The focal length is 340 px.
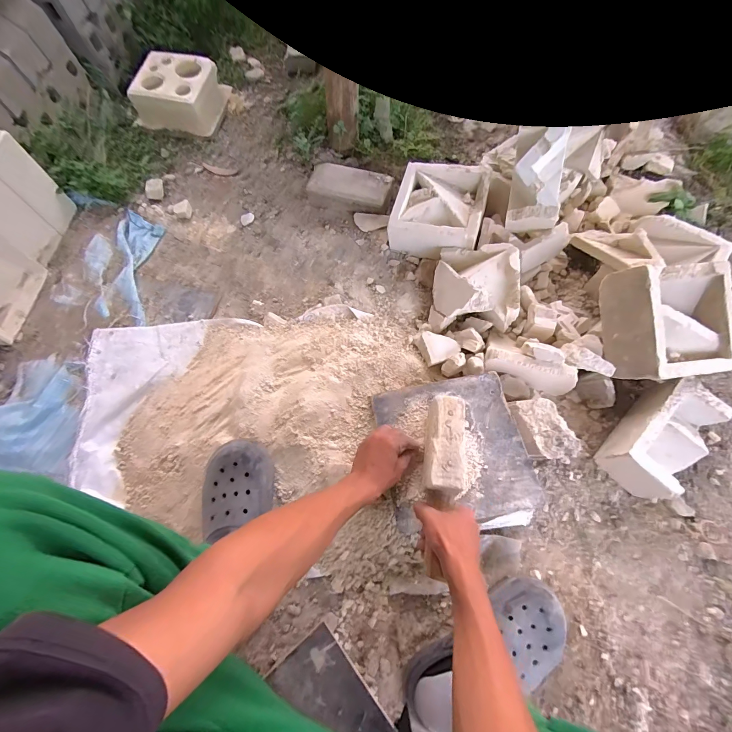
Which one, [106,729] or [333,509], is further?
[333,509]

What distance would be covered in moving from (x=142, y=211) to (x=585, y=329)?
3.774 feet

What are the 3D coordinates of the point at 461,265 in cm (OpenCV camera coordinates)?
(21.2, -22.4, 76.8)

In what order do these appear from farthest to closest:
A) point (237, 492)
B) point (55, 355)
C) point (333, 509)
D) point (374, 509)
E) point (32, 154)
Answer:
point (32, 154), point (55, 355), point (374, 509), point (237, 492), point (333, 509)

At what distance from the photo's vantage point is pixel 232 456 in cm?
54.7

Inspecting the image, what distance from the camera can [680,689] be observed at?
0.522 meters

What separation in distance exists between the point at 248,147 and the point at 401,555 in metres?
1.170

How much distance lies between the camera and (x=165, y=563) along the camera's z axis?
0.298m

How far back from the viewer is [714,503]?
61.9 centimetres

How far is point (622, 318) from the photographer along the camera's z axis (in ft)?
2.059

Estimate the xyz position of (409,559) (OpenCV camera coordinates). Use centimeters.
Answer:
(7.4, 33.1, 58.8)

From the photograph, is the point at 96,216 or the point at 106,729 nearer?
the point at 106,729

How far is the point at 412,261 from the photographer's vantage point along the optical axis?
842 millimetres

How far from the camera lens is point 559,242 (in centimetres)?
76.2

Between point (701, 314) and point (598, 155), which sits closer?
point (701, 314)

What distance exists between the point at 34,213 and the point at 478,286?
3.548 ft

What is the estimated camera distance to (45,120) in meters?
0.925

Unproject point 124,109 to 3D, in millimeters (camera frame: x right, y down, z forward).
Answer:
(-771, -821, 1102)

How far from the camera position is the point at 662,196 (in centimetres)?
81.5

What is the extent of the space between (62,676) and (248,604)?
11.3cm

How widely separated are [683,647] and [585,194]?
3.048 ft

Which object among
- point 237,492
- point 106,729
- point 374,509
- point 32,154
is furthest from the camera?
point 32,154

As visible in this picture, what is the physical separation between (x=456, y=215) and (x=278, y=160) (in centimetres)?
57.8
